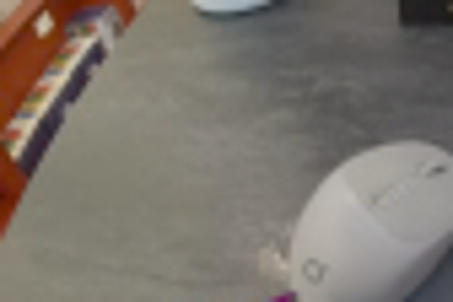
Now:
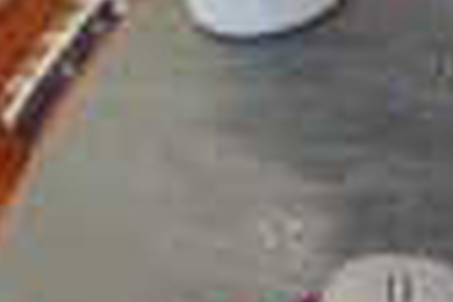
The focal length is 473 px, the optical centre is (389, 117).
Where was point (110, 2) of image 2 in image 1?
[100, 44]
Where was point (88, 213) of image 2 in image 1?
[119, 137]
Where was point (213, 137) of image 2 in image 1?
[214, 75]
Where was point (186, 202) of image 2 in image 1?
[196, 116]
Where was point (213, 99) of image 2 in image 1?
[213, 53]
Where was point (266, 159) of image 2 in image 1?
[255, 82]
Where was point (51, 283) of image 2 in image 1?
[87, 188]
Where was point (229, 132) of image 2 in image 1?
[226, 70]
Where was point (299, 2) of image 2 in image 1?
out of view
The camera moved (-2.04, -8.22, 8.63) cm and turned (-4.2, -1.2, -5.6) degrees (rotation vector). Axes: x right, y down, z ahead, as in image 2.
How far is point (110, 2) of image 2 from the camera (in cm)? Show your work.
Same point in image 1: (100, 44)
Lens distortion: too large to triangulate
Depth by eye ≈ 149.3 cm
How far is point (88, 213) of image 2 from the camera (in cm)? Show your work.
Same point in image 1: (119, 137)
Lens distortion: too large to triangulate
Depth by eye ≈ 22.6 cm
